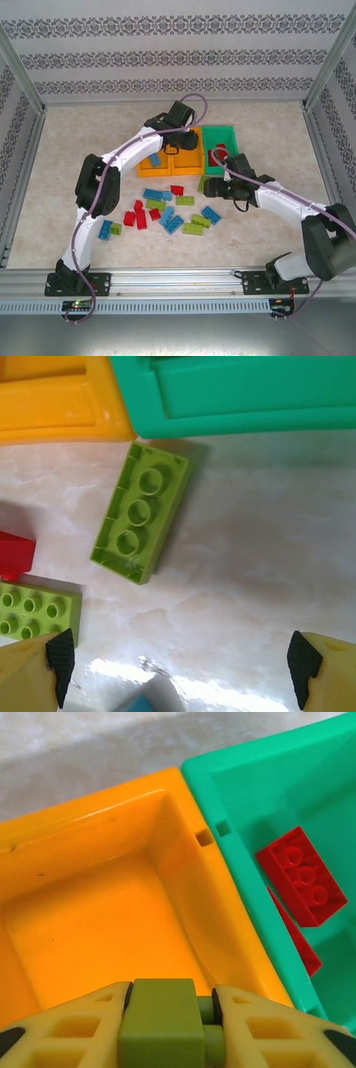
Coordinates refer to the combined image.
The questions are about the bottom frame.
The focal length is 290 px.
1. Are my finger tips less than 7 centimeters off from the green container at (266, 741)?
No
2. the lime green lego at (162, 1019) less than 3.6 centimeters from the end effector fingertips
Yes
